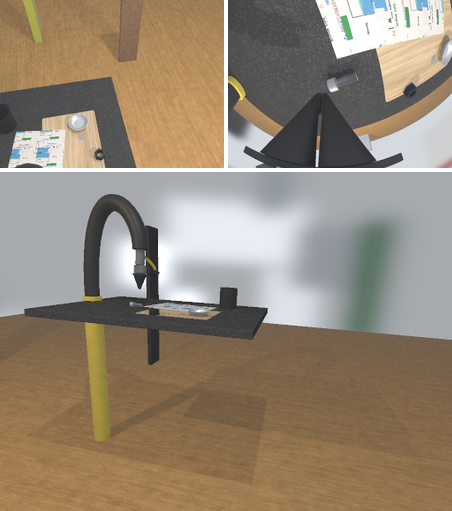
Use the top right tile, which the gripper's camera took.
How far is the bolt beyond where the jaws currently end, along the gripper axis? Tell me briefly.
=> Roughly 2.5in ahead of the tips.
Teleop check — nudging the hand 5in forward, would it still be short of the nut?
=> Nope
How far in the gripper's pointing direction does the coin lie beyond the fingertips? Tell me briefly.
=> Something like 3.0in.
Determine whether the sheet of paper is within 12in of the end-effector fingertips.
=> Yep
Looking at the gripper, is the bolt off to its left or its right? Tell me briefly.
=> Right, that's it.
